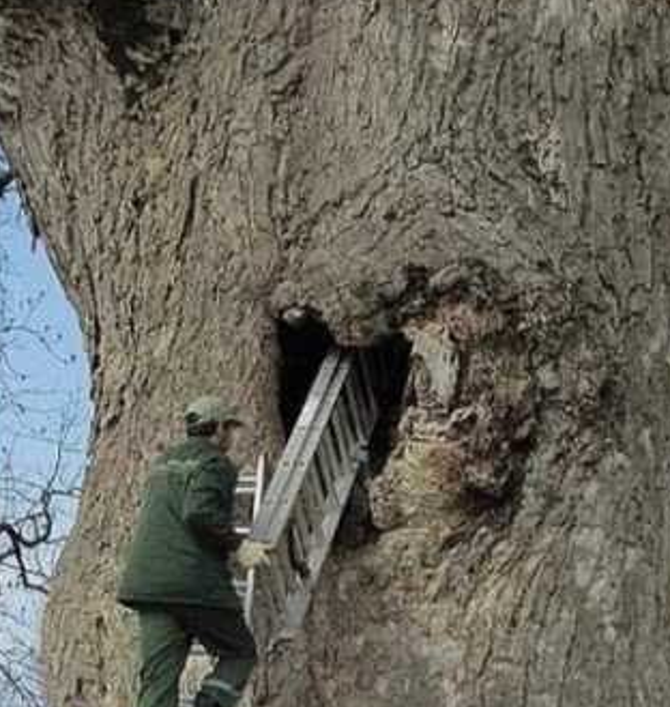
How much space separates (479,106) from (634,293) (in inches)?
31.1

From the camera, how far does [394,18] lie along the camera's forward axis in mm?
6677

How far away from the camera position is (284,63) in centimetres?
687

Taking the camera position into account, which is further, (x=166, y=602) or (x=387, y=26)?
(x=387, y=26)

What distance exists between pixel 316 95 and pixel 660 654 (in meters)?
2.24

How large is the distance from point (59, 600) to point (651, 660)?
6.23 ft

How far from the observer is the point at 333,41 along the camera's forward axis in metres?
6.79

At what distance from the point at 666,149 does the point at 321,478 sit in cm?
169

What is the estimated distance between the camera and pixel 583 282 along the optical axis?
6.22m

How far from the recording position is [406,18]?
6.66 m

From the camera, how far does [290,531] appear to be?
5.90m

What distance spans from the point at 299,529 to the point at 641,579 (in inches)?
41.5

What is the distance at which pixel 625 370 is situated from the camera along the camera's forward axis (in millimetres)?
6253

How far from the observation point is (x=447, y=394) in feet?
19.9

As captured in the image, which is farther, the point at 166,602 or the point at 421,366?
the point at 421,366

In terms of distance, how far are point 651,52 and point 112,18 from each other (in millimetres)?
1959

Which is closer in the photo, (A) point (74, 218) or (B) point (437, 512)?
(B) point (437, 512)

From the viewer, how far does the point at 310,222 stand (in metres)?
6.49

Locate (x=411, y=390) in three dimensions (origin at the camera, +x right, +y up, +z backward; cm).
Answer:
(24, -12, -622)

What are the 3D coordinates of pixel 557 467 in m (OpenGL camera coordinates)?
(0.69, -0.35, -6.08)

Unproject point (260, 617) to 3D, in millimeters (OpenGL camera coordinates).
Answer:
(-219, -781, -5780)
